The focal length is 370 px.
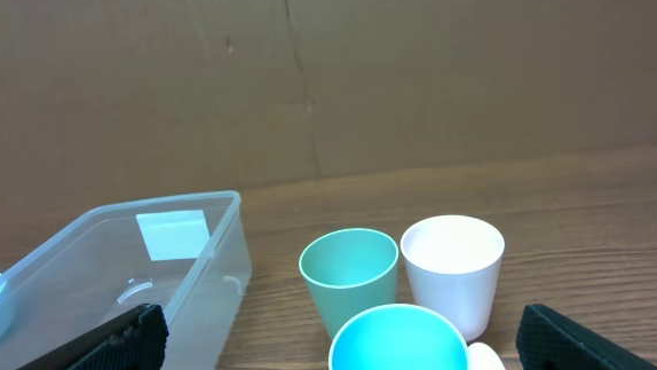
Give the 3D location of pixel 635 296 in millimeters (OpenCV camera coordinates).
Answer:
(263, 95, 307)

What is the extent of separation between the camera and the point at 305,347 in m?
0.32

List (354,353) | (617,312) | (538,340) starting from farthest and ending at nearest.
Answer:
(617,312) > (354,353) > (538,340)

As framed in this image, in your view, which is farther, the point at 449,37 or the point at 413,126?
the point at 413,126

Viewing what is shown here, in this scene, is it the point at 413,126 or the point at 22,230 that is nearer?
the point at 413,126

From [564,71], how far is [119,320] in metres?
0.62

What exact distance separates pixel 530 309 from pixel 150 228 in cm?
42.0

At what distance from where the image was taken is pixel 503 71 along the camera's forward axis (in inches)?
21.01

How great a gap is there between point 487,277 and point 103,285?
15.69 inches

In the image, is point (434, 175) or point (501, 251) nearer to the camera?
point (501, 251)

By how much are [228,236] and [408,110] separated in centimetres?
35.3

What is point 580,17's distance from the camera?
0.49m

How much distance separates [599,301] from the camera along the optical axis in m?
0.31

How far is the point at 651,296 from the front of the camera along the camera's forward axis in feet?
1.00

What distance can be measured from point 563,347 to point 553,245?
36.3 cm

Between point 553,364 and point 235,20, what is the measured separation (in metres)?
0.57

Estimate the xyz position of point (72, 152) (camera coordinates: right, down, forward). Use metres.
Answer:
(-0.459, -0.058, 0.672)

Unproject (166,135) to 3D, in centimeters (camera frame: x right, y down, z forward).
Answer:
(-27.5, -8.4, 63.7)

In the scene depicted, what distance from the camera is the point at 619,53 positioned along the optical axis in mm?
506

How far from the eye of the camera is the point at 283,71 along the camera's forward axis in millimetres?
570

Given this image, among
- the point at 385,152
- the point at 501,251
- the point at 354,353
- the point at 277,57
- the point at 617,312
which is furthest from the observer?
the point at 385,152

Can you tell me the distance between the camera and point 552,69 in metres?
0.53

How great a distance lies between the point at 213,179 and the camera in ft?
2.18
